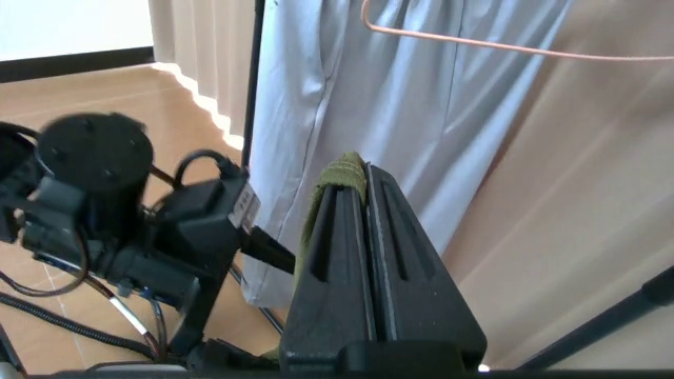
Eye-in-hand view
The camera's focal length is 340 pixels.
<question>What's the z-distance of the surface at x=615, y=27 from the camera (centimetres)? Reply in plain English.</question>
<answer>The estimated depth of the surface at x=615, y=27 from the camera is 45.6 cm.</answer>
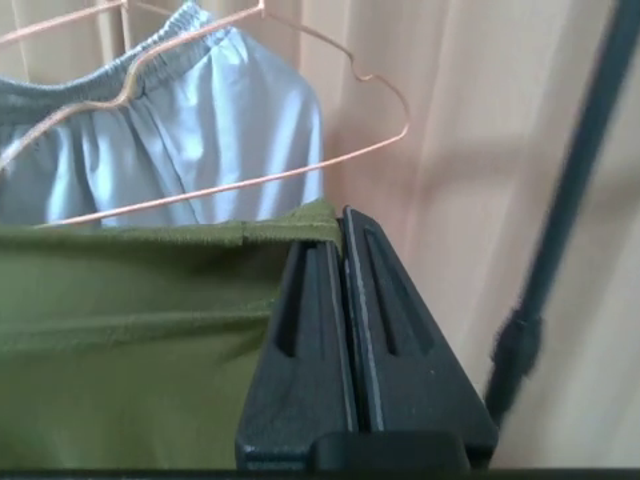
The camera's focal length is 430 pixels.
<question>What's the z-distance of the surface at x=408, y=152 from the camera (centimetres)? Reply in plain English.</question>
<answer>The estimated depth of the surface at x=408, y=152 from the camera is 53.9 cm.</answer>
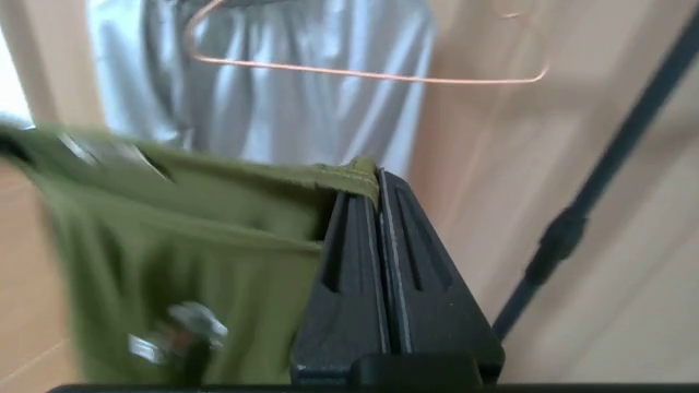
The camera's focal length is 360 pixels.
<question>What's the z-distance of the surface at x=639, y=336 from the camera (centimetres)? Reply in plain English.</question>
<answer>The estimated depth of the surface at x=639, y=336 from the camera is 65.3 cm.</answer>
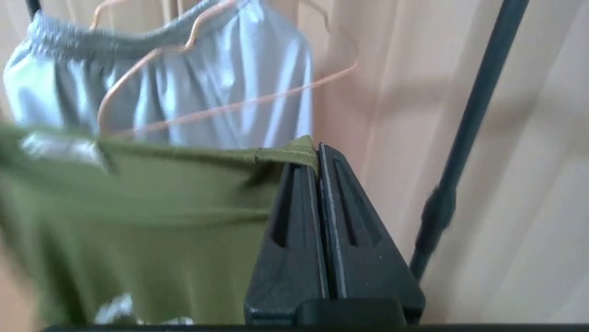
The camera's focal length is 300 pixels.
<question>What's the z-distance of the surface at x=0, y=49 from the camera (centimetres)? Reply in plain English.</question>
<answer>The estimated depth of the surface at x=0, y=49 from the camera is 76.2 cm.</answer>
